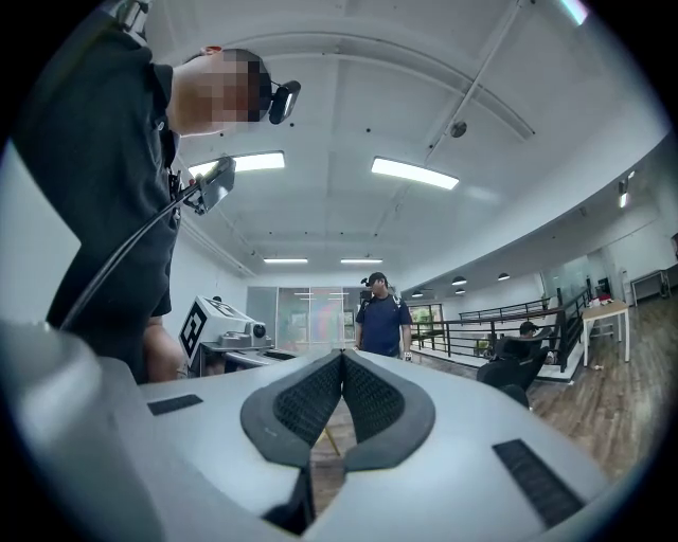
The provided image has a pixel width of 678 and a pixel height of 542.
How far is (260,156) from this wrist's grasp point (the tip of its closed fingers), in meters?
1.89

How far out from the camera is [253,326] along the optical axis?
177mm

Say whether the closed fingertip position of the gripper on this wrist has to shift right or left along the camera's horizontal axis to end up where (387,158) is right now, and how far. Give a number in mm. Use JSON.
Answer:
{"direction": "right", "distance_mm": 484}

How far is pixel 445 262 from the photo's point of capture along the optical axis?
3487 millimetres

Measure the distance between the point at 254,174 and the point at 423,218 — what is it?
3.99 meters

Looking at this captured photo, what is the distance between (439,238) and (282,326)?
16.933 ft

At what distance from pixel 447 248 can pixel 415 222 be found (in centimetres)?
112.5

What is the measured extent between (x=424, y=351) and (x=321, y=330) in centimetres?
317.5

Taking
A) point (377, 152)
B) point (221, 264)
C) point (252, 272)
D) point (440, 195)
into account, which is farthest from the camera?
point (252, 272)

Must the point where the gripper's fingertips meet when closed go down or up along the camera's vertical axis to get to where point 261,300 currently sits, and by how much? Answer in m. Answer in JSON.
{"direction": "down", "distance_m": 0.929}

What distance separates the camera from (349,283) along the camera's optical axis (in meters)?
5.29

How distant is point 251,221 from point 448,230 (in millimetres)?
4896

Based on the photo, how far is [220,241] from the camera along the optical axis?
11.198ft

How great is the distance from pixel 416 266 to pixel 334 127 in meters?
4.29

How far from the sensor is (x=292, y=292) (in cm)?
503.3

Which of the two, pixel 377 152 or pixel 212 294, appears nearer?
pixel 377 152

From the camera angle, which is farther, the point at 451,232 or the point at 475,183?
the point at 451,232

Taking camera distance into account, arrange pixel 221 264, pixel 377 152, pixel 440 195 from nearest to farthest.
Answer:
pixel 377 152 < pixel 440 195 < pixel 221 264

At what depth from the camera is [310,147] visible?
6.717 feet

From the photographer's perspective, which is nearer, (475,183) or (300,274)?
(475,183)

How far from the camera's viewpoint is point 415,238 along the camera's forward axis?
4738 millimetres

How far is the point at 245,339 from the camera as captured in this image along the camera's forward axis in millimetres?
157

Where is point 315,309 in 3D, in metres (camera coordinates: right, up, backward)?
(-0.877, -1.254, -4.933)

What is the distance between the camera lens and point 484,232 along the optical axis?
7.720 ft

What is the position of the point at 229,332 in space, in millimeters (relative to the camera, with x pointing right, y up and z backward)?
(-124, -69, -146)

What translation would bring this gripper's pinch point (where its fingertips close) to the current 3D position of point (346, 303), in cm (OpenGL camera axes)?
(14.1, -101.7, -496.9)

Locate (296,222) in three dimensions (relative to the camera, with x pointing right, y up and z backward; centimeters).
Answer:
(-120.5, 122.5, -393.2)
